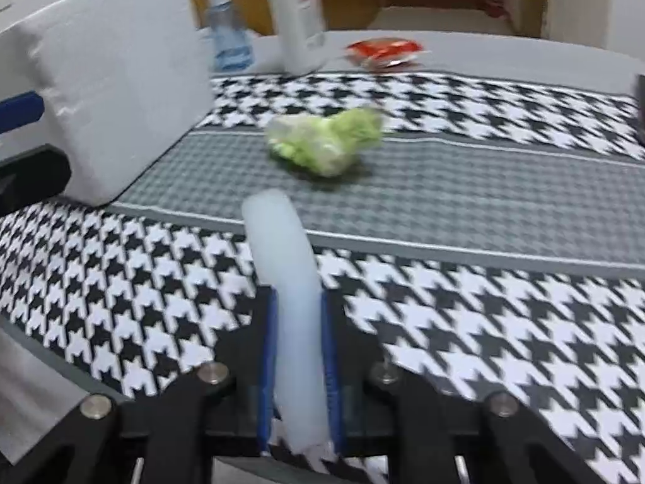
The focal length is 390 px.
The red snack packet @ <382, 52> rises 26 mm from the table.
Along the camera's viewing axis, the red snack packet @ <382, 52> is 374 mm out.
